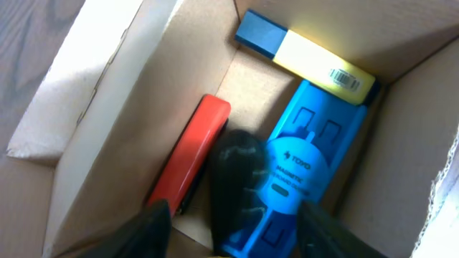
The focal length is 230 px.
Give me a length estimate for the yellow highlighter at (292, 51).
10.7 centimeters
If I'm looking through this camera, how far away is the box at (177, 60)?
13.9 centimeters
